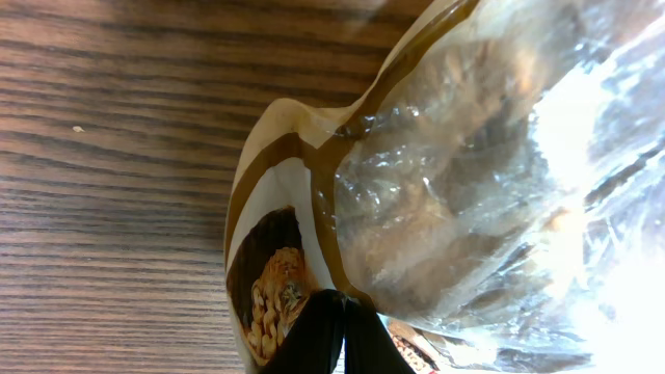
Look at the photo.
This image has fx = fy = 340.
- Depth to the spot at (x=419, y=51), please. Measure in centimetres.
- 7 centimetres or so.
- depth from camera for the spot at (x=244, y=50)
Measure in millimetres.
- I'd estimate 69 millimetres.
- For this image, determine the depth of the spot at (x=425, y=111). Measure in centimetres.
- Roughly 8 centimetres from the viewpoint.
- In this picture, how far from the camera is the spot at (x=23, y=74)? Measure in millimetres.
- Looks like 69 millimetres.
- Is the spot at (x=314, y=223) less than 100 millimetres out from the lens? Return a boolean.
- True
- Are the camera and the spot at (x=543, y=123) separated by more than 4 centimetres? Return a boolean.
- True
